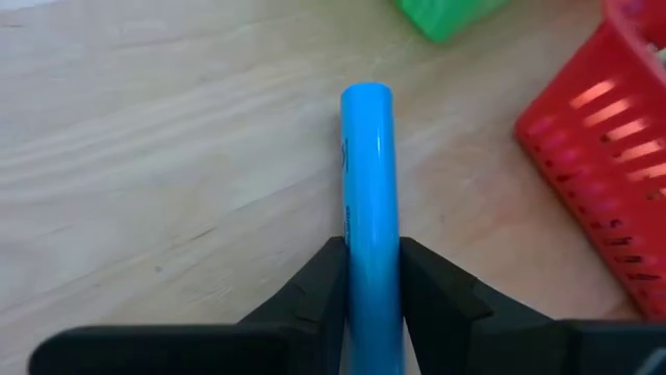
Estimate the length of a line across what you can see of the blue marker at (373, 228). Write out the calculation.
Actual span ~ 1.5 cm
Edge pixels: (345, 230), (398, 228)
Span in pixels = sqrt((398 - 345)**2 + (230 - 228)**2) = 53 px
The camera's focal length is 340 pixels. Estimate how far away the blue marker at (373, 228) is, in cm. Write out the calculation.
Depth = focal length * actual span / span in pixels = 340 * 1.5 / 53 = 9.6 cm
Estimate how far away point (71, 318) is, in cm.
8.7
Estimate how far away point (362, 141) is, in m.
0.097
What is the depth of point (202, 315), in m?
0.093
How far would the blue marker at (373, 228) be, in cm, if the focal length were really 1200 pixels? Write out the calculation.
Depth = focal length * actual span / span in pixels = 1200 * 1.5 / 53 = 34.0 cm
